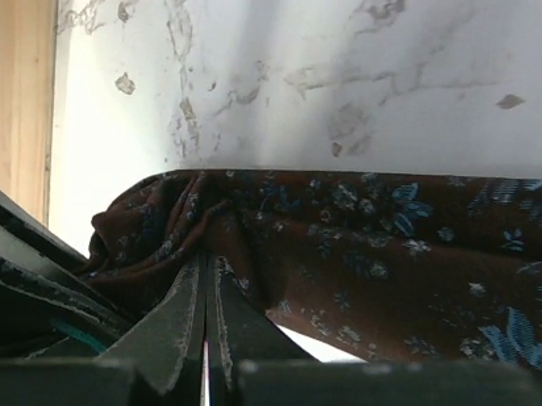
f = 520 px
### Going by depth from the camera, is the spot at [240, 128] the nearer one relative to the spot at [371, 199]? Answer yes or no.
no

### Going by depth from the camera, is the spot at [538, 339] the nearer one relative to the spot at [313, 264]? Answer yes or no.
yes

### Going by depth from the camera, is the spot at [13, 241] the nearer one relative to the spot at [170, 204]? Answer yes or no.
yes

